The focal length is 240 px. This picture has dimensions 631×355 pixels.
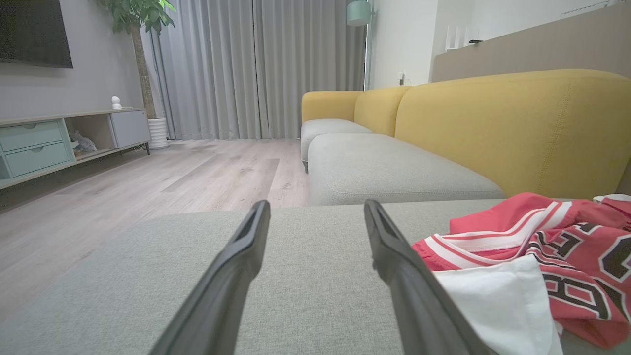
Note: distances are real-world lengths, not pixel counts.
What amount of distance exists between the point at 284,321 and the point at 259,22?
12.836 feet

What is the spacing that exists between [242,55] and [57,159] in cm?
254.1

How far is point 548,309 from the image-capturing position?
0.575ft

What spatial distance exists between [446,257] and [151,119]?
11.108ft

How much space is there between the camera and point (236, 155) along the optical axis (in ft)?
8.592

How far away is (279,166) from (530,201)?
198.4cm

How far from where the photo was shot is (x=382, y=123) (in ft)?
6.170

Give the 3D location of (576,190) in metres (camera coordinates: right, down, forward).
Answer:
(0.743, 0.006, 0.650)

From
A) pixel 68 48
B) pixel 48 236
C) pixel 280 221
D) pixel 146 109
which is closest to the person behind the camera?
pixel 280 221

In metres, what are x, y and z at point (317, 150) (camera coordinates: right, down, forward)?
(0.012, -0.192, 1.223)

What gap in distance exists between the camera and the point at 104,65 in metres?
2.383

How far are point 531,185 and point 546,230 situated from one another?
0.624 meters

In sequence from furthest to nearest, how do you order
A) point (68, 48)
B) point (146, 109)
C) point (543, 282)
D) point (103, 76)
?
1. point (146, 109)
2. point (103, 76)
3. point (68, 48)
4. point (543, 282)

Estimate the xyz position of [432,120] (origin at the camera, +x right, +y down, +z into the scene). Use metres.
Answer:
(0.593, -0.348, 1.217)

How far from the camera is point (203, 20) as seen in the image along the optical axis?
3.172m

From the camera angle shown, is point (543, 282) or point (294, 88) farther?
point (294, 88)

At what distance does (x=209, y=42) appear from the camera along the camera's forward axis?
326.3 centimetres

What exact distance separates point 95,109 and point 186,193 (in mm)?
1681

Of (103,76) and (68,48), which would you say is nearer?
(68,48)

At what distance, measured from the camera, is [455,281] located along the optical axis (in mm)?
218

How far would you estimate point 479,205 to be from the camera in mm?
487

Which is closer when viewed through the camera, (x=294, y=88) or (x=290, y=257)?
(x=290, y=257)

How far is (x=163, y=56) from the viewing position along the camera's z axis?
3257 millimetres
